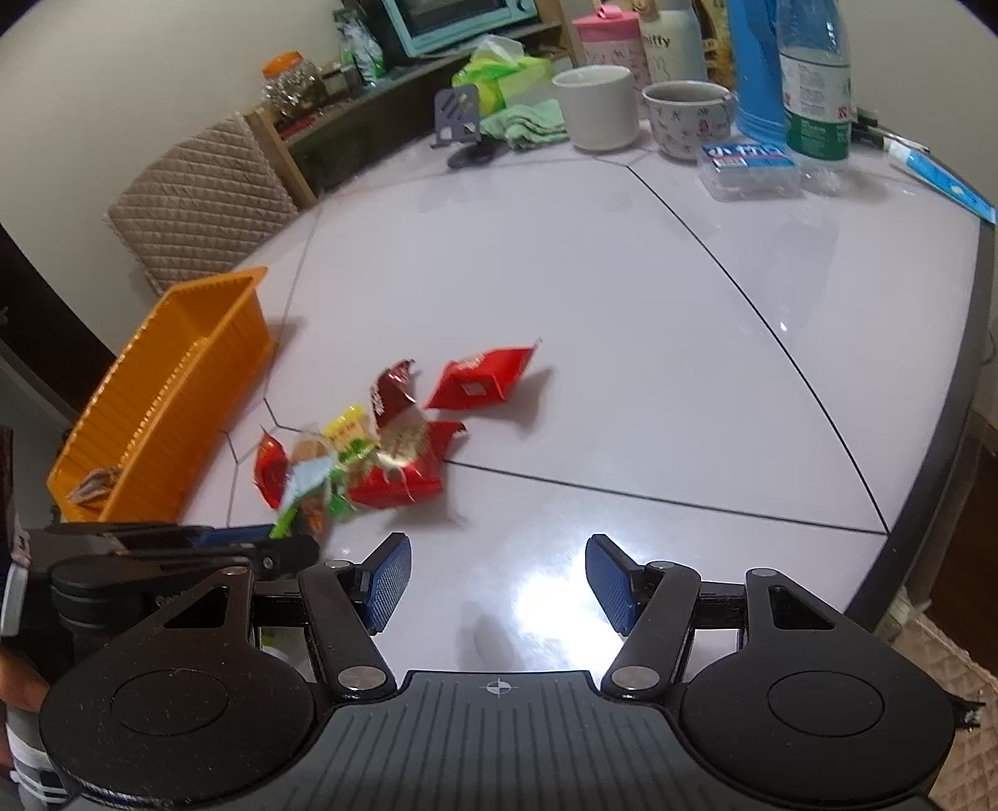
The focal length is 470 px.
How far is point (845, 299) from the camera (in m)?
0.24
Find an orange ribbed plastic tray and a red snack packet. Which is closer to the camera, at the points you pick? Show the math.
Orange ribbed plastic tray: pixel (181, 344), depth ≈ 44.8 cm
Red snack packet: pixel (476, 381), depth ≈ 25.3 cm
Depths: 25.3 < 44.8
Closer: red snack packet
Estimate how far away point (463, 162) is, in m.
0.51
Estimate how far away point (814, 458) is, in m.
0.20
